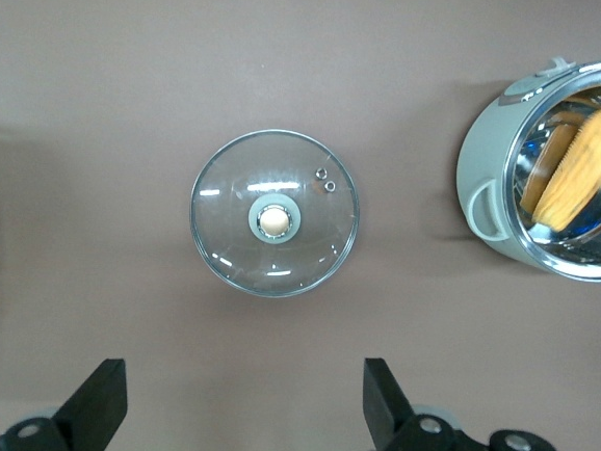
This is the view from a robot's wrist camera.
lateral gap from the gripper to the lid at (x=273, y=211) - right 13 millimetres
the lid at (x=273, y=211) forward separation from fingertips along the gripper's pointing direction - 363 millimetres
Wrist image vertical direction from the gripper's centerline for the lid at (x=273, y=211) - up
